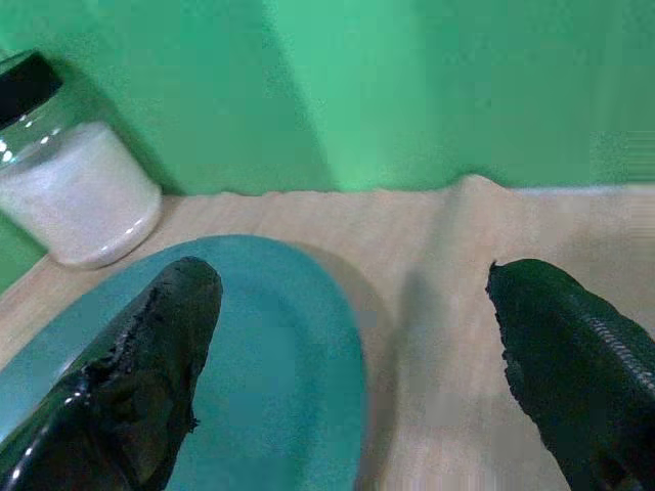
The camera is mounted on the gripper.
| the spot at pixel x=329, y=224 depth (from camera) (cm) | 29.1 |
| the spot at pixel x=310, y=130 camera distance (cm) | 26.4 |
| the spot at pixel x=360, y=405 range from camera (cm) | 17.1 |
